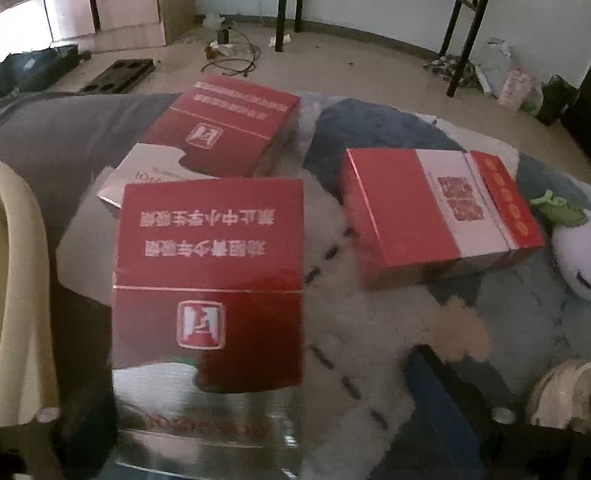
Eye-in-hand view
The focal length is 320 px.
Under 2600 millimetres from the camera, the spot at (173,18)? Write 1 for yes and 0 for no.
1
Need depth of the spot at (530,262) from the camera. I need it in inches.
4.8 inches
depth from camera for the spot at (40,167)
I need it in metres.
0.129 metres
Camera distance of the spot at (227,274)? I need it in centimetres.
7.4 centimetres
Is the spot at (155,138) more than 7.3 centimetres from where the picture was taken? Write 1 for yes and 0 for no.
1
